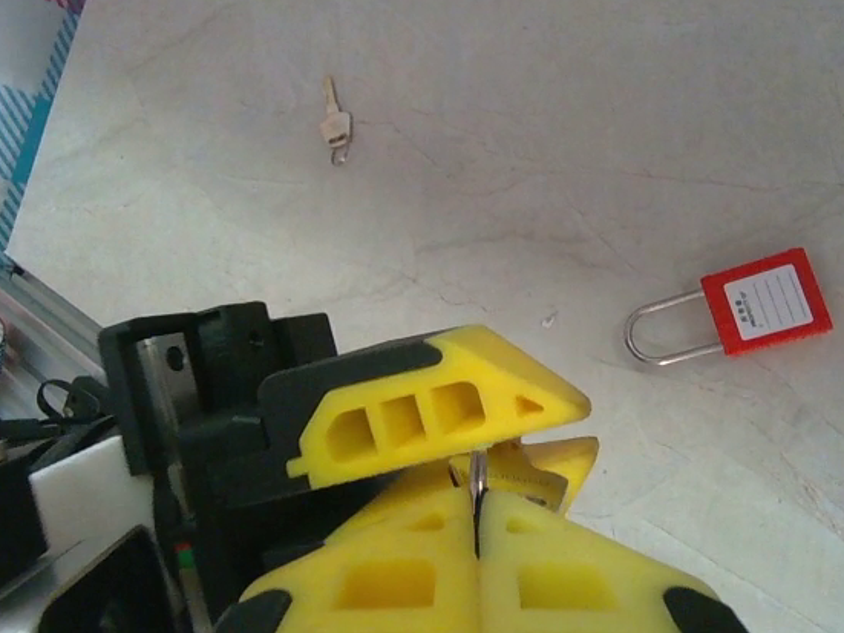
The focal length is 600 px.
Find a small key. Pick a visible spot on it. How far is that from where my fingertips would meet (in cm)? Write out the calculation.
Where the fingertips would meet: pixel (475, 525), depth ~ 9.3 cm
Small key: pixel (336, 127), depth ~ 39.9 cm
Ahead = object depth - fingertip depth = 39.9 - 9.3 = 30.6 cm
Right of the fingertips ~ -8.8 cm
Down from the fingertips ~ -14.8 cm
Distance = sqrt(ahead**2 + right**2 + down**2) = sqrt(30.6**2 + (-8.8)**2 + (-14.8)**2) = 35.1 cm
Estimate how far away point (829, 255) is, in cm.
27.3
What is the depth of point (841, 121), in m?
0.274
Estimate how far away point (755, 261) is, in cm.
26.9
